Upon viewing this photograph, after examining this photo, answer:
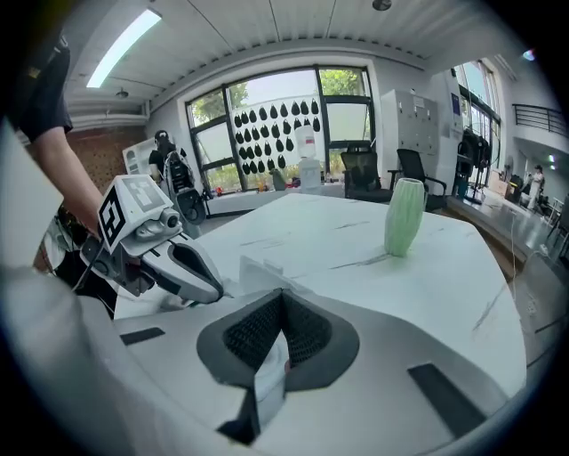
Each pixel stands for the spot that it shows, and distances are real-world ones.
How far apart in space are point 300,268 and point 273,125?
2649mm

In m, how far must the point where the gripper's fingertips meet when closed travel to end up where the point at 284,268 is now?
0.118

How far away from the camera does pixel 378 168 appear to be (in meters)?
2.011

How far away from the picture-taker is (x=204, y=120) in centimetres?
209.9

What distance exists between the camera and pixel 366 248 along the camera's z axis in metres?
0.234

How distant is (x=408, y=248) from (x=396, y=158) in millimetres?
2139

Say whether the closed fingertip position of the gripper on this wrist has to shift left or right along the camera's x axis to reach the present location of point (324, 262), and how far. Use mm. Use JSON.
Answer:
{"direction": "right", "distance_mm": 76}

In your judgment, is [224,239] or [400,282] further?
[224,239]

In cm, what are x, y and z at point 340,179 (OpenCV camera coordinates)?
(106.8, -85.6, 238.4)

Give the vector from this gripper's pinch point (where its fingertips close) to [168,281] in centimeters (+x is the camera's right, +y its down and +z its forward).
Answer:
(-12.6, 1.3, 1.3)

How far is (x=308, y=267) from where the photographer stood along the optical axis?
0.710 ft

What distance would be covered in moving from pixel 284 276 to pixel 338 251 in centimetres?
11.0

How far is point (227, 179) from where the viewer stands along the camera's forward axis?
267.2 centimetres

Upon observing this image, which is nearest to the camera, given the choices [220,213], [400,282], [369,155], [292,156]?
[400,282]

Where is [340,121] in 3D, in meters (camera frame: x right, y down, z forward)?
(1.024, -1.847, 1.964)

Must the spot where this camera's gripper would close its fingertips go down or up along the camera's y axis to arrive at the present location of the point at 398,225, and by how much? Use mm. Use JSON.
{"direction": "up", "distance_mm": 51}

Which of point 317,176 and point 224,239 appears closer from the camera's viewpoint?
point 224,239

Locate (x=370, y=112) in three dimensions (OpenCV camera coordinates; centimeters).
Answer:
(155.6, -201.4, 175.3)

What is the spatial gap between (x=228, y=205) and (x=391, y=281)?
2.797 m

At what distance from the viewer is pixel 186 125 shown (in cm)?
201.5

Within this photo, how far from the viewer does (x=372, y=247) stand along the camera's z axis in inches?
9.15

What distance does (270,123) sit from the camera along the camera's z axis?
2081mm

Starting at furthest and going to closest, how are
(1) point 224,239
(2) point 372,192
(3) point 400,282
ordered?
1. (2) point 372,192
2. (1) point 224,239
3. (3) point 400,282

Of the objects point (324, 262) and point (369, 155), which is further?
point (369, 155)

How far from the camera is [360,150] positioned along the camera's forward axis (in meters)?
1.637

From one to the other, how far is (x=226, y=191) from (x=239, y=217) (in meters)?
2.697

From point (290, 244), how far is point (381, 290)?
7.28 inches
